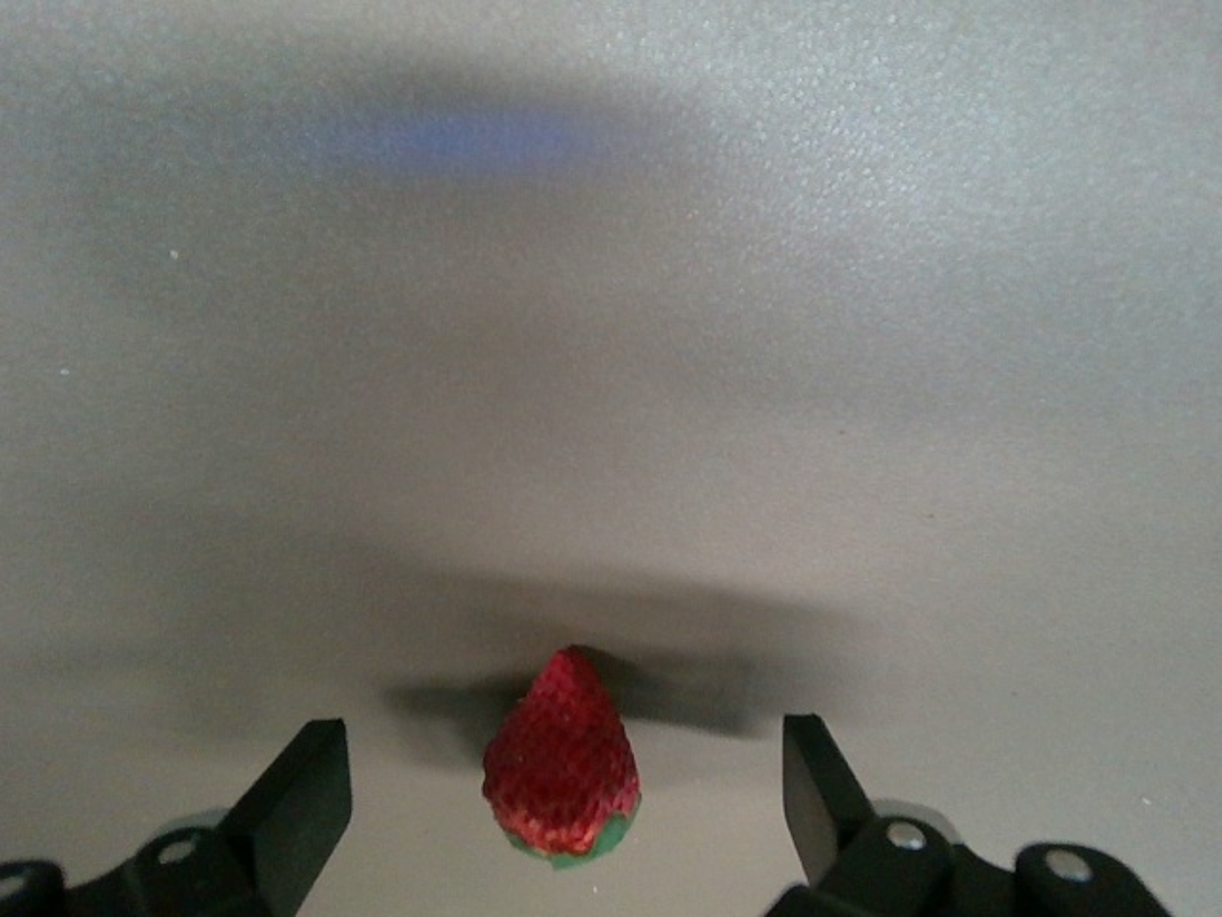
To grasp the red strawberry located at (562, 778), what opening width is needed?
Approximately 30 mm.
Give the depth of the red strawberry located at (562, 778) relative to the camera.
Around 137 mm.
